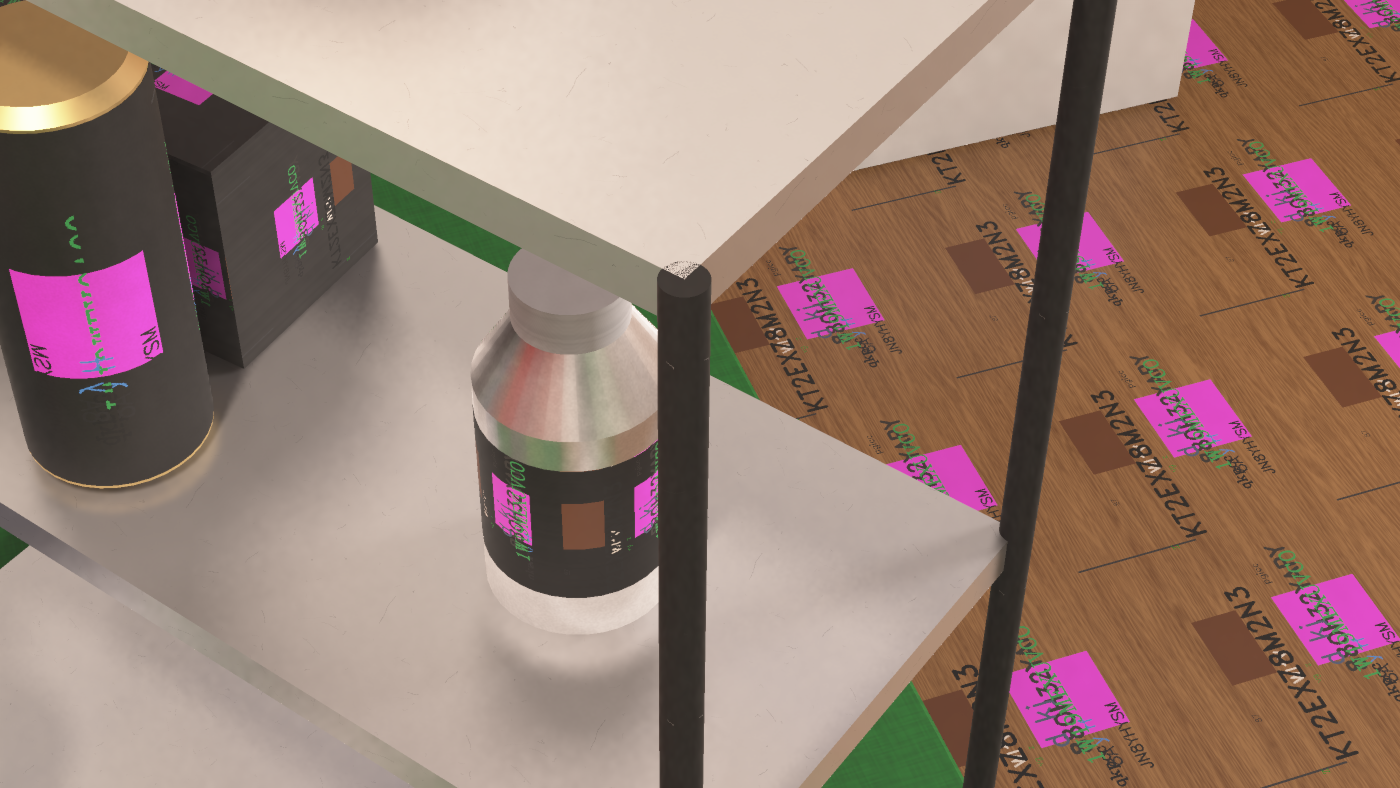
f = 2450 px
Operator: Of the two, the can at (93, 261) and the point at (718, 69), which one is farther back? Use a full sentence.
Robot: Comparing how far the can at (93, 261) and the point at (718, 69) are from the camera, the farther is the can at (93, 261).
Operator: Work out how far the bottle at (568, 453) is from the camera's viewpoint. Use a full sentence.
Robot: The camera's distance to the bottle at (568, 453) comes out to 600 mm.
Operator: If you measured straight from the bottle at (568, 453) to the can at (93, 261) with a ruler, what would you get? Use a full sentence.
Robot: From the bottle at (568, 453) to the can at (93, 261) it is 133 mm.
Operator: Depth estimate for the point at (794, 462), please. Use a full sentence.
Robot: Seen from the camera, the point at (794, 462) lies at a depth of 694 mm.
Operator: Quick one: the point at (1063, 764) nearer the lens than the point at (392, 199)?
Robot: No
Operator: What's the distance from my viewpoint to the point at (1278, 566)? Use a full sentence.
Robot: The depth of the point at (1278, 566) is 1845 mm.
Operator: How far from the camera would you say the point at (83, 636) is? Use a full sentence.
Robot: The distance between the lens and the point at (83, 636) is 914 mm.
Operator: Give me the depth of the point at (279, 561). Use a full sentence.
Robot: The point at (279, 561) is at a depth of 666 mm.
